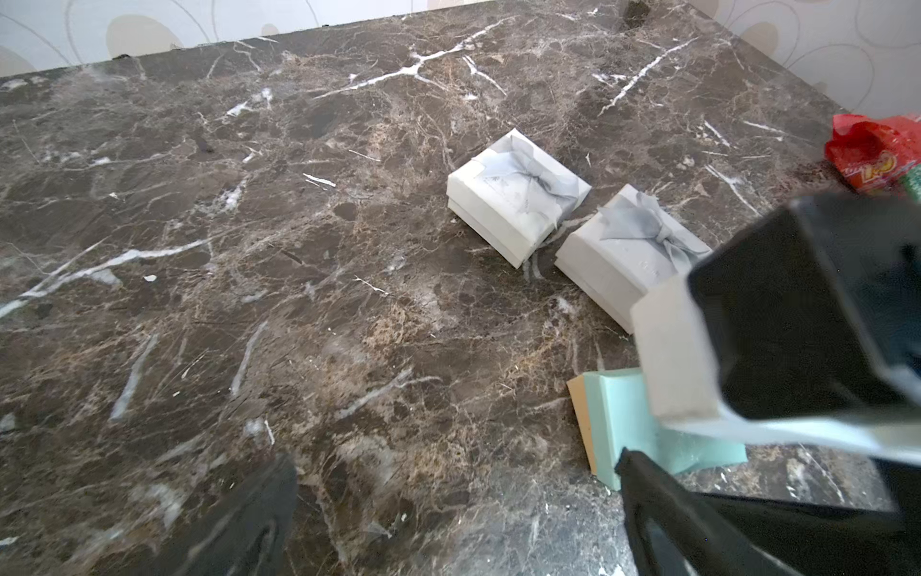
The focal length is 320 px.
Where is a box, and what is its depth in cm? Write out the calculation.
Position in the image: (500, 205)
Opposite edges: (475, 156), (555, 229)
Apparent span = sqrt((555 - 475)^2 + (229 - 156)^2) = 108 px
Actual span ≈ 7.2 cm
Depth = focal length * actual span / apparent span = 320 * 7.2 / 108 = 21.3 cm
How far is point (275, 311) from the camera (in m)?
0.20
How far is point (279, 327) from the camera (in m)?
0.19
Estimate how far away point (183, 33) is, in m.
0.32
